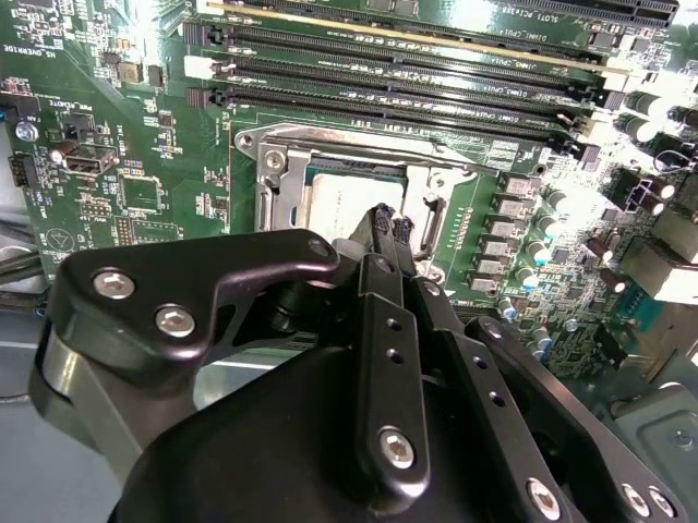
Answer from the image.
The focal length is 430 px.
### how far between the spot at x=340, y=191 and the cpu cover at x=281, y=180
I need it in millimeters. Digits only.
25

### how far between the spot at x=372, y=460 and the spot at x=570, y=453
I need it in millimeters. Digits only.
58

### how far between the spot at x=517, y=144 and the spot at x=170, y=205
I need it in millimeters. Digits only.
152

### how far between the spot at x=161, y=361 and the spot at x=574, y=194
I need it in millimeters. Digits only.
188

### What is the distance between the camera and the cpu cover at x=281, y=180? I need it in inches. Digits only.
7.1

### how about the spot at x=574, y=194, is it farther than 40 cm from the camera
no

